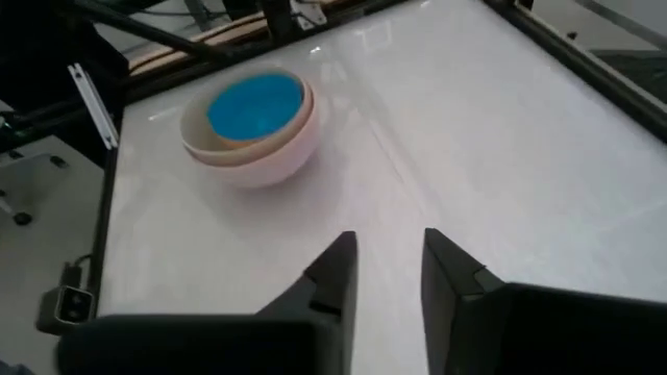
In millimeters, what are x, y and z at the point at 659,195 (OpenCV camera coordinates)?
(365, 7, 375)

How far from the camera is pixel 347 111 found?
1.848 ft

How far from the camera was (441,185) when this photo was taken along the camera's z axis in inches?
17.46

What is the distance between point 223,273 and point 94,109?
434 mm

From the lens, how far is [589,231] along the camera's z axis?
36.9cm

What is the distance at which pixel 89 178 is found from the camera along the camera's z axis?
1938 millimetres

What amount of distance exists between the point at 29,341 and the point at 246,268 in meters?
1.594

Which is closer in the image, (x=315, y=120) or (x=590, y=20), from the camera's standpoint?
(x=315, y=120)

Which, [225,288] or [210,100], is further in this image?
[210,100]

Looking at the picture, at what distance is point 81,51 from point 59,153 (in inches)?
78.76

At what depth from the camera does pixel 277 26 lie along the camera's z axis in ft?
2.197

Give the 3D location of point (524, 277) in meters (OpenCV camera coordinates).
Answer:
(0.203, 0.095, 0.357)

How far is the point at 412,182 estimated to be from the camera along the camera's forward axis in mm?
457

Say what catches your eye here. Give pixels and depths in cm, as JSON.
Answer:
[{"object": "blue bowl", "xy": [255, 104], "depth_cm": 48.1}]

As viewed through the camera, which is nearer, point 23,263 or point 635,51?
point 635,51

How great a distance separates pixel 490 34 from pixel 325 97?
315 mm

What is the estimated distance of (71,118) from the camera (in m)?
0.689

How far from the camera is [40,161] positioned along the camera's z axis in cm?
213.8
